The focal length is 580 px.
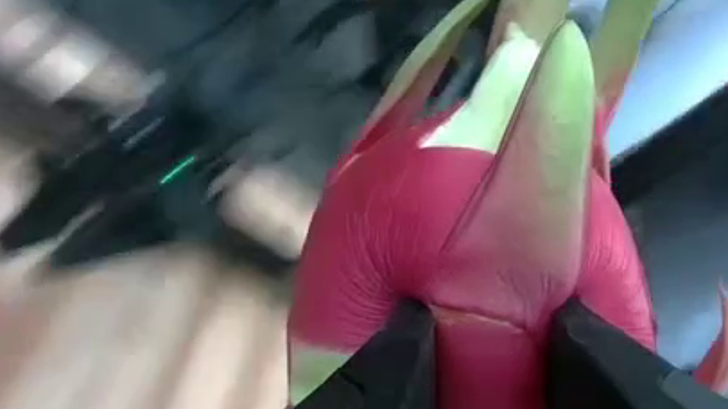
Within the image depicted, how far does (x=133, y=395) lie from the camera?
572 mm

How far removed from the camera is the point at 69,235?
528mm

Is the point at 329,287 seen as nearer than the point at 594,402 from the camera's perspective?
No

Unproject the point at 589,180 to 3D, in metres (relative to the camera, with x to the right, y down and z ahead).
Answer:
(0.041, -0.004, 0.101)

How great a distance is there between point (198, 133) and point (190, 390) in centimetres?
26.1

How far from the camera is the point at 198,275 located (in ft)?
2.289

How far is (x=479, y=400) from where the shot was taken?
0.314ft

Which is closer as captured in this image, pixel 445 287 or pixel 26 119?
pixel 445 287

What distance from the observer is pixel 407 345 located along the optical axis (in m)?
0.083

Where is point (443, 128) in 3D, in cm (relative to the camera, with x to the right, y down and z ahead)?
(1.6, -1.5, 11.6)

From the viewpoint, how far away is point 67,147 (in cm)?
68.2

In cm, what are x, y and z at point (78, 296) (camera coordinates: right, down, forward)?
(-27.6, 9.1, 59.3)

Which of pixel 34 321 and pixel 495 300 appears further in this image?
pixel 34 321

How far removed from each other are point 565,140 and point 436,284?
0.110ft

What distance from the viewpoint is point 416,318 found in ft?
0.311

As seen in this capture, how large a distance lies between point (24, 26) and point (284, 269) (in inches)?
16.65

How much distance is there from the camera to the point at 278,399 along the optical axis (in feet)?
2.205

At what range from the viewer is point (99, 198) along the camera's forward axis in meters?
0.535

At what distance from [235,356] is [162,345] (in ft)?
0.275

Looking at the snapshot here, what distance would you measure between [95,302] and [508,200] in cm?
58.8

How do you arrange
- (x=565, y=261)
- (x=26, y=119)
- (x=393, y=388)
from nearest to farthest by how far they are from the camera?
(x=393, y=388)
(x=565, y=261)
(x=26, y=119)

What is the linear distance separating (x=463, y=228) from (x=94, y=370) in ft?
1.822

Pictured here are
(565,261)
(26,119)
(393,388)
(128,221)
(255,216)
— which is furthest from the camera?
(255,216)
